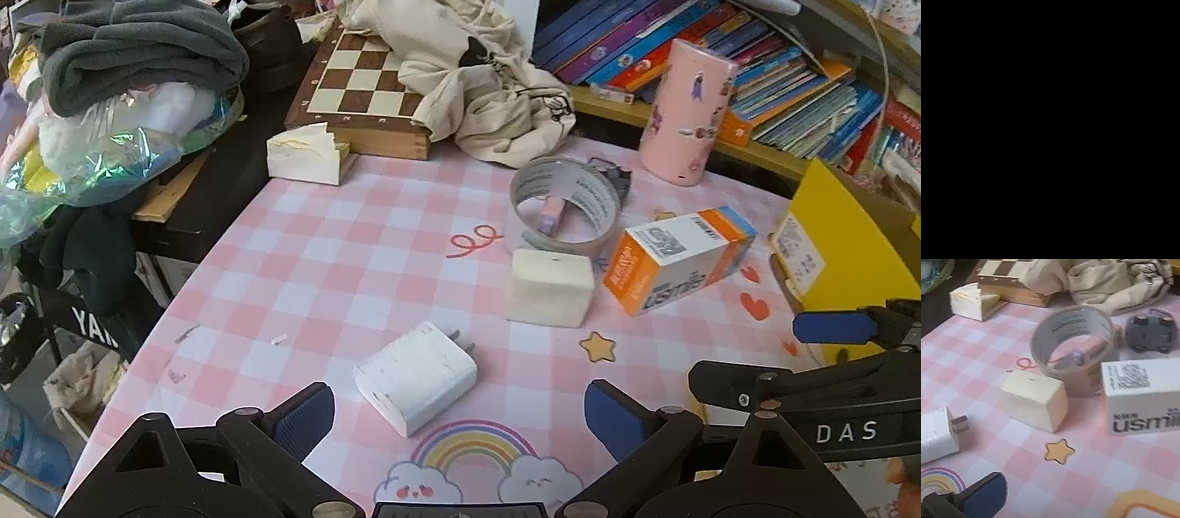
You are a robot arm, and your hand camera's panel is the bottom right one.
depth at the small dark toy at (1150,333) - 0.318 m
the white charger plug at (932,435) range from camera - 0.251 m
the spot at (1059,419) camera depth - 0.266 m
